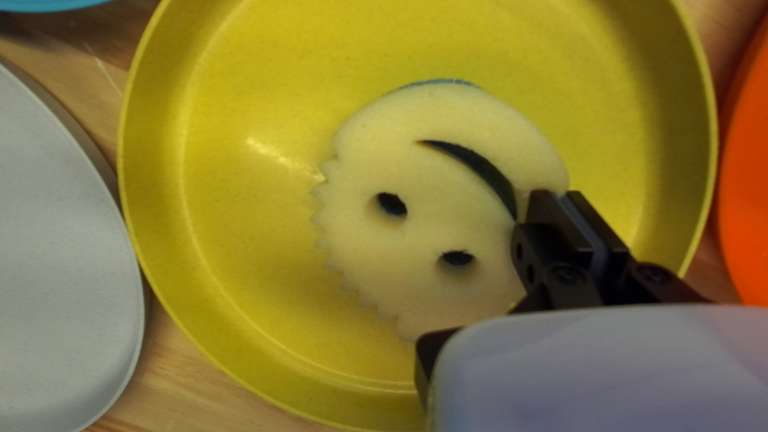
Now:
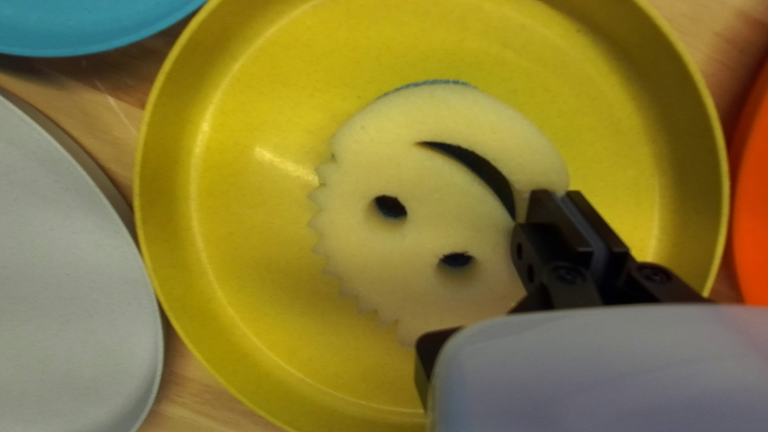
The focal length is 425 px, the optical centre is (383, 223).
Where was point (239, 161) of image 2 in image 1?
[225, 125]
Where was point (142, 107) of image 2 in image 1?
[128, 70]
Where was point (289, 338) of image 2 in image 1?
[274, 310]
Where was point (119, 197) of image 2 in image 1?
[104, 163]
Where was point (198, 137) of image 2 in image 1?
[183, 100]
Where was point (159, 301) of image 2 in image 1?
[142, 267]
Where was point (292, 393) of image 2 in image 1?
[277, 366]
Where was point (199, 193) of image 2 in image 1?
[184, 158]
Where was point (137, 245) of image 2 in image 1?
[120, 208]
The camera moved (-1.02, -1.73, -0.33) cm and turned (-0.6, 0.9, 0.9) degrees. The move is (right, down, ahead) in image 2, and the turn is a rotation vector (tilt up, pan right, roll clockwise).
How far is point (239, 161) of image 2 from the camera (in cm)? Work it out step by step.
Match in image 1: (225, 125)
Lens distortion: small
With the camera's turn undone = (225, 125) rotated by (0.6, -0.9, -0.9) degrees = (215, 122)
Disparity in y = 122 - 161 = -39 px
Pixels from centre = 122 - 223 = -101 px
Depth = (focal length · move down - pixels from centre · move ahead) / disparity = (425 · (-1.73) - (-101) · (-0.33)) / (-39) = (-735.25 - 33.33) / (-39) = -768.58 / (-39) = 19.7 cm
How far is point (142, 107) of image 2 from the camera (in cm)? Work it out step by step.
Match in image 1: (128, 70)
Lens distortion: small
With the camera's turn undone = (128, 70) rotated by (0.6, -0.9, -0.9) degrees = (115, 68)
Disparity in y = 68 - 107 = -39 px
Pixels from centre = 68 - 223 = -155 px
Depth = (focal length · move down - pixels from centre · move ahead) / disparity = (425 · (-1.73) - (-155) · (-0.33)) / (-39) = (-735.25 - 51.15) / (-39) = -786.4 / (-39) = 20.2 cm
